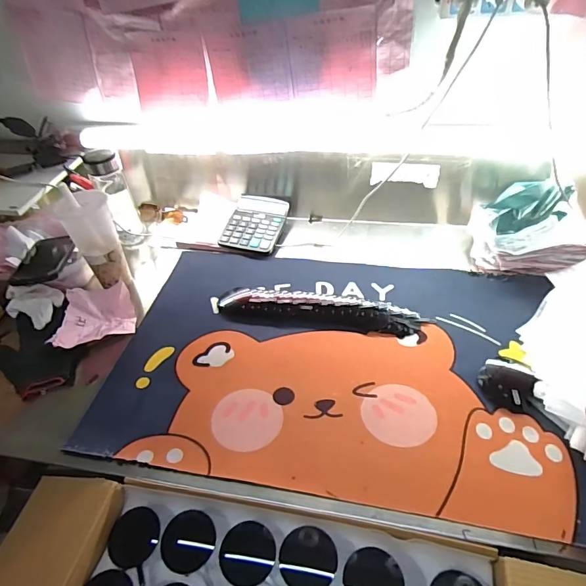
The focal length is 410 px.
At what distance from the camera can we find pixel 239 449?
1.782 feet

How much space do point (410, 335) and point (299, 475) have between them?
0.919 feet

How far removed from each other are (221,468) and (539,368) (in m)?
0.463

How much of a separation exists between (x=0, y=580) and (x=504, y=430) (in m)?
0.635

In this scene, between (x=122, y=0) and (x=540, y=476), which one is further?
(x=122, y=0)

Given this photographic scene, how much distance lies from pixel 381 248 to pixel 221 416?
463 mm

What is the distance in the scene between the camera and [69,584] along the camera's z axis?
17.50 inches

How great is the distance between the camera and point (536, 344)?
2.045ft

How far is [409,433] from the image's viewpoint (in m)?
0.540

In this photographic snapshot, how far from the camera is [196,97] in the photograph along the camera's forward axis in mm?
773

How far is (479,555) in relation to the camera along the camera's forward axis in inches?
17.78

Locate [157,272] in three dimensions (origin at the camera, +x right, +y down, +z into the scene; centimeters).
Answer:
(-31.9, -4.7, 97.8)

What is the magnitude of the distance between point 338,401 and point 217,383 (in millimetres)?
184

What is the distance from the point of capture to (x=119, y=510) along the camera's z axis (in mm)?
515

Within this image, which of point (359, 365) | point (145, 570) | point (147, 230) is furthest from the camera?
point (147, 230)

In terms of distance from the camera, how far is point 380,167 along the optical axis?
0.813m

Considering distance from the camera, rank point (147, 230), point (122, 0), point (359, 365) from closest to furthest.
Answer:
point (359, 365), point (122, 0), point (147, 230)

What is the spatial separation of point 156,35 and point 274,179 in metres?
0.374

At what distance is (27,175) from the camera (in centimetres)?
90.2

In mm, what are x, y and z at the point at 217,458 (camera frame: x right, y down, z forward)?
(-97, 214, 535)

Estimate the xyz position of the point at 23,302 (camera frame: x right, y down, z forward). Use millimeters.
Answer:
(-497, 18, 764)

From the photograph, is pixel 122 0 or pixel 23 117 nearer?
pixel 122 0

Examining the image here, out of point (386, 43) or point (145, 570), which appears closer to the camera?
point (145, 570)
